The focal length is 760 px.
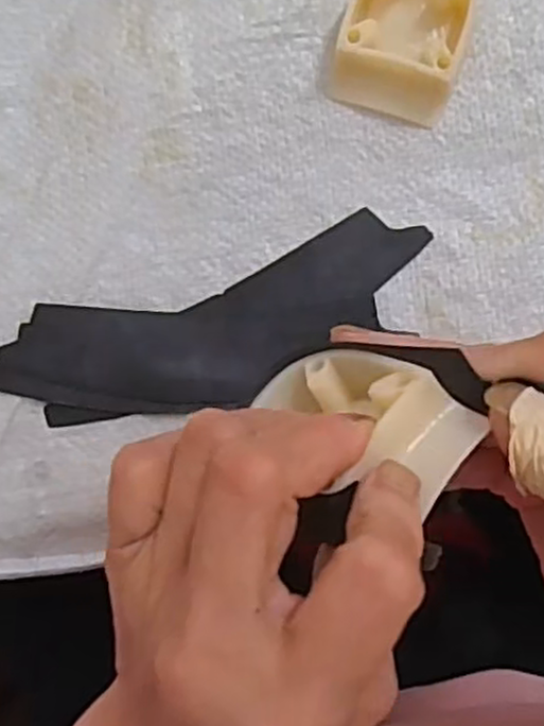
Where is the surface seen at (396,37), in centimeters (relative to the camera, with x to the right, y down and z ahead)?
(4.7, -12.3, 28.2)

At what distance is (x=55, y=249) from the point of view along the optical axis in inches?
11.70

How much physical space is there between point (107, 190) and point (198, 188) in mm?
36

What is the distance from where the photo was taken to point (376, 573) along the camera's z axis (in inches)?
5.97

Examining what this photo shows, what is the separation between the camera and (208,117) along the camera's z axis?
0.293 metres

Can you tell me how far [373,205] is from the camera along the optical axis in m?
0.290

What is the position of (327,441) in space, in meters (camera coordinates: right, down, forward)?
(0.013, 0.018, 0.176)

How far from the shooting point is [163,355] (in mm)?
289

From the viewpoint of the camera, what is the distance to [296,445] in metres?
0.166

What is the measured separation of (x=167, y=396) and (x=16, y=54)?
149 millimetres

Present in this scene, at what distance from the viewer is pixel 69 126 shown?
0.297 m

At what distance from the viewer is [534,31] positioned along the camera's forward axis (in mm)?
285

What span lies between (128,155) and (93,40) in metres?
0.049

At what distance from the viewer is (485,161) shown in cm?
28.7

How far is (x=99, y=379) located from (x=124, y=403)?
0.044 ft

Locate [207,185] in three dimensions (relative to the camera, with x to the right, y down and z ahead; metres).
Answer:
(-0.025, -0.070, 0.294)
